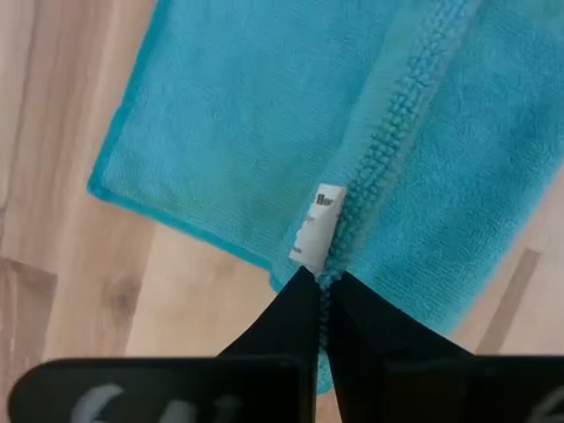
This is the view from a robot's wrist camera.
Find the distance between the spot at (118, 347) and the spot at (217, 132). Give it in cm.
Roughly 12.8 cm.
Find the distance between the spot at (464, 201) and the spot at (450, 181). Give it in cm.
Roughly 1.2 cm.
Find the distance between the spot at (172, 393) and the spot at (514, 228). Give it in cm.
Roughly 18.5 cm.
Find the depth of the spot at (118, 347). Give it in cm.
Roughly 20.4 cm.
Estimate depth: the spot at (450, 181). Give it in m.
Roughly 0.172 m.
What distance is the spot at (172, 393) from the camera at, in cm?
Roughly 3.5 cm.
